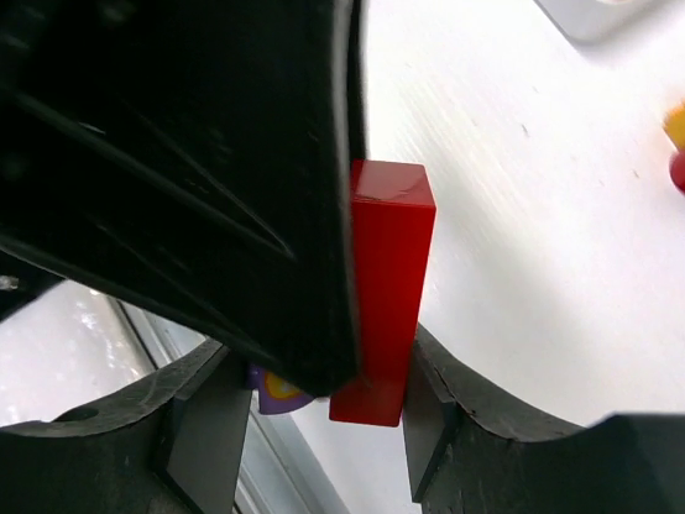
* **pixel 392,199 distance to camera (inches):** 4.1
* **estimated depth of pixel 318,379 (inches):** 4.0
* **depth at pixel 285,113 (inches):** 2.9
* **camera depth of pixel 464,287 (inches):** 12.5
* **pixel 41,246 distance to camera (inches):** 3.0
